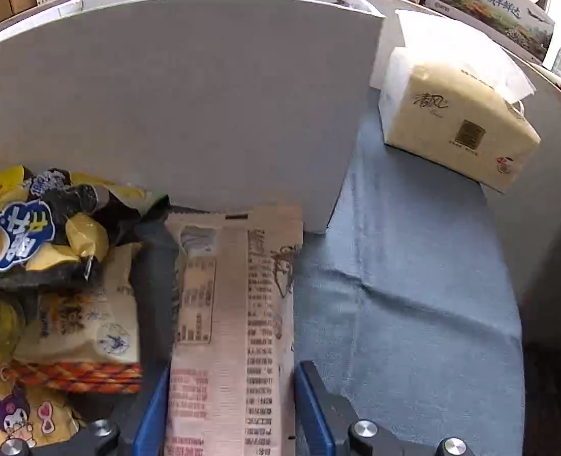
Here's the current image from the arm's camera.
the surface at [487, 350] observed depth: 142 mm.
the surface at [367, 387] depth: 122 mm.
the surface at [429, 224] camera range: 198 mm.
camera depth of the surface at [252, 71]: 112 mm.
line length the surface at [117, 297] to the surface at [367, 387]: 114 mm.
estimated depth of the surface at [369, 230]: 185 mm.
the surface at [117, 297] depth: 111 mm.
